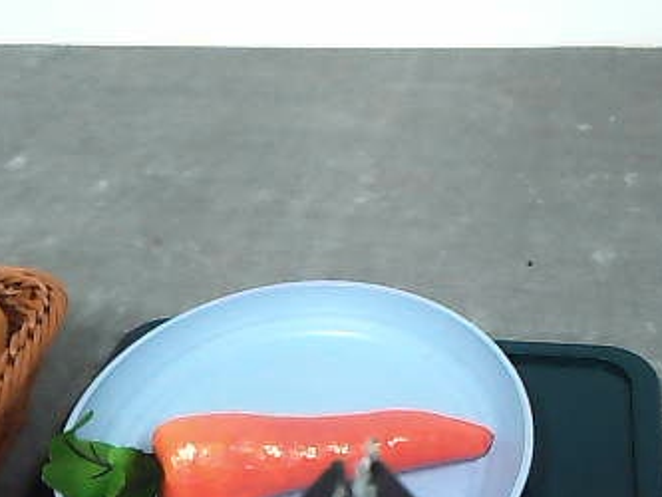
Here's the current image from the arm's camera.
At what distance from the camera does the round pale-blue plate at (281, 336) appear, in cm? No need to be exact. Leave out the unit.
44

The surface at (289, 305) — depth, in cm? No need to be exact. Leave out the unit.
45

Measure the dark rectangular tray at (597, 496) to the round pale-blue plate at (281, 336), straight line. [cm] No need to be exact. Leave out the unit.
17

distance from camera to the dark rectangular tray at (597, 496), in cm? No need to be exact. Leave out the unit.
36

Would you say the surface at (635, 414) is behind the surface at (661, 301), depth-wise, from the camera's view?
nope

